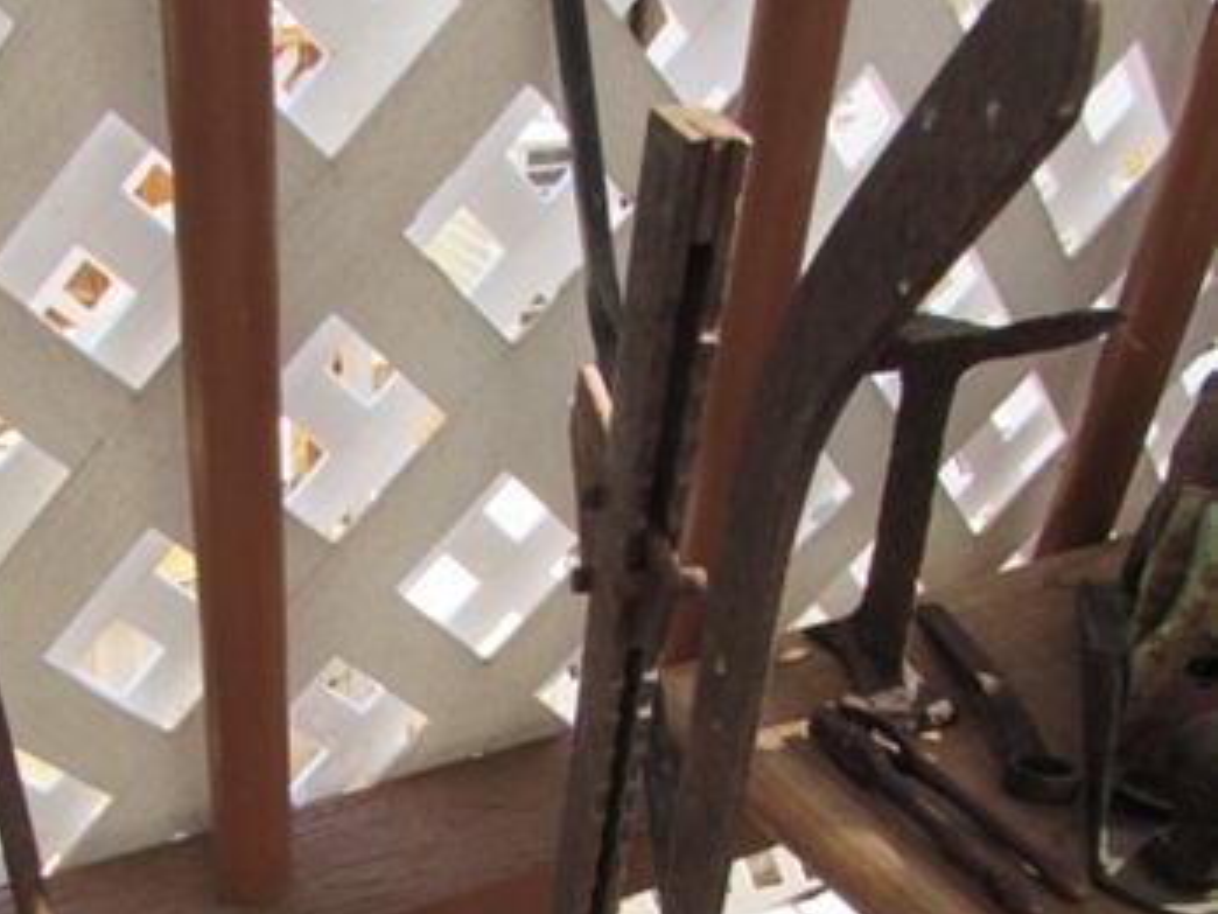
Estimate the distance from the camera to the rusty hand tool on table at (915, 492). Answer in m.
1.25
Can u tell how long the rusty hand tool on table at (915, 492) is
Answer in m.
0.20
